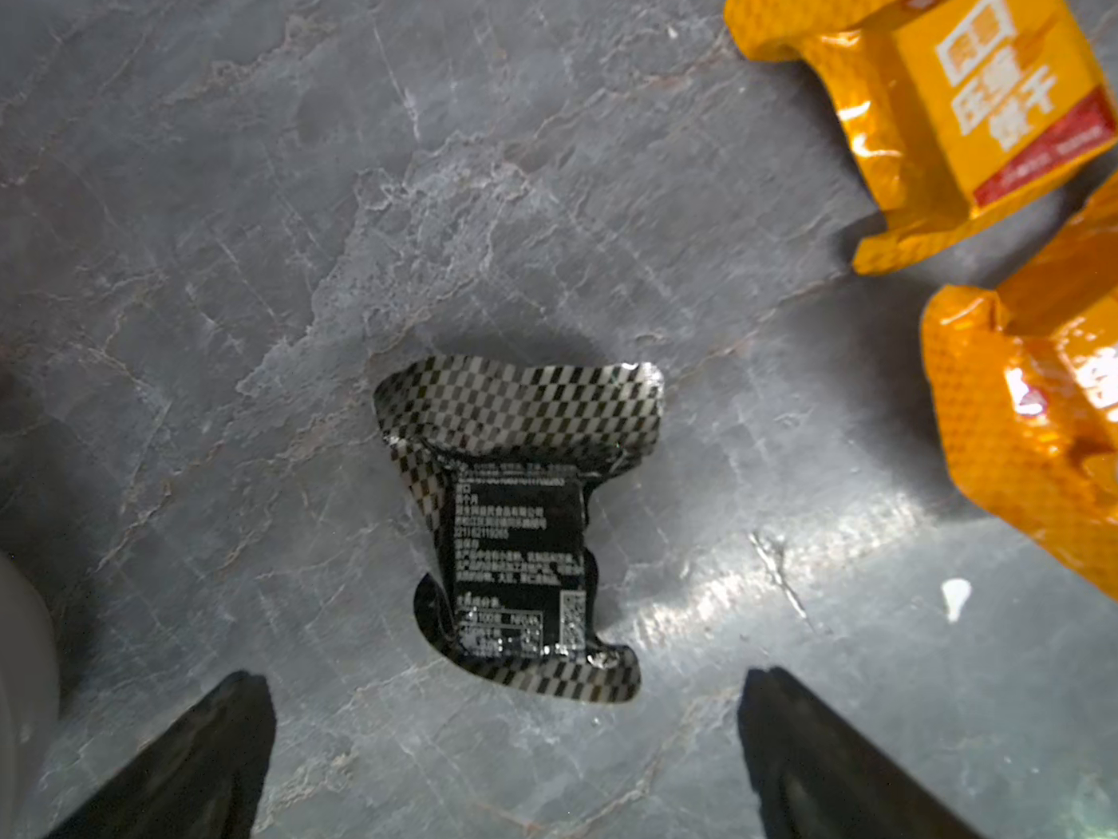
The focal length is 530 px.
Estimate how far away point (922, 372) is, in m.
0.133
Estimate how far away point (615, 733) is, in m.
0.149
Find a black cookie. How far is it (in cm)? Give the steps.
Location: (519, 537)
Opposite edges: (506, 685), (519, 366)
Apparent span = sqrt((519 - 506)**2 + (685 - 366)**2) = 319 px
Real span ~ 7.6 cm
Depth = focal length * real span / apparent span = 530 * 7.6 / 319 = 12.6 cm
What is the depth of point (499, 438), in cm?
13.0
